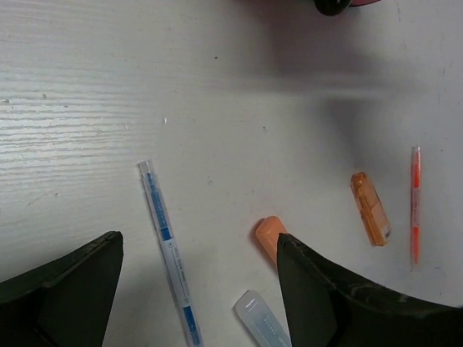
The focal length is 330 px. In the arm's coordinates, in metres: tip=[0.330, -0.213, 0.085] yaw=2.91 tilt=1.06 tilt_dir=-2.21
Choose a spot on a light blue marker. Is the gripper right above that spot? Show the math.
Light blue marker: at (170, 252)
Going straight down, the gripper lands at: (136, 233)
Error right in the picture ≈ 0.025 m
Error up in the picture ≈ -0.013 m
Picture right, in the arm's axes = (cos(yaw), sin(yaw)) = (cos(2.91), sin(2.91)) = (-0.973, 0.230)
Picture up, in the arm's axes = (-sin(yaw), cos(yaw)) = (-0.230, -0.973)
Move = error right × picture right + error up × picture up = 0.025 × (-0.973, 0.230) + (-0.013) × (-0.230, -0.973) = (-0.021, 0.018) m
Goal = tip + move = (0.330, -0.213) + (-0.021, 0.018) = (0.309, -0.195) m
Distance to move = √((-0.021)² + 0.018²) = 0.028 m
Lined up (within 0.02 m)? 0.028 ≥ 0.02, so no
